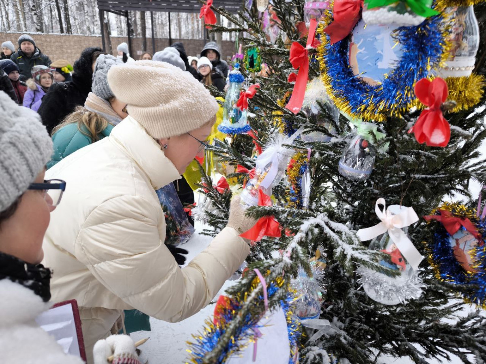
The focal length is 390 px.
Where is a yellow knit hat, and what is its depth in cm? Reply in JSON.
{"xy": [162, 97], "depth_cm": 99.3}
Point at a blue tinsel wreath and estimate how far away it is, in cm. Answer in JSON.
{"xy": [396, 80], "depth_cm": 70.9}
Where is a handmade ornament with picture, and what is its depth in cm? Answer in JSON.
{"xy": [393, 256], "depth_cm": 77.4}
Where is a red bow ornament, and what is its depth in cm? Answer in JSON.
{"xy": [303, 68], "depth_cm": 91.2}
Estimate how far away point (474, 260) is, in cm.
78.4
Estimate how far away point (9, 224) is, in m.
0.657
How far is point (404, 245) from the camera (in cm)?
74.2
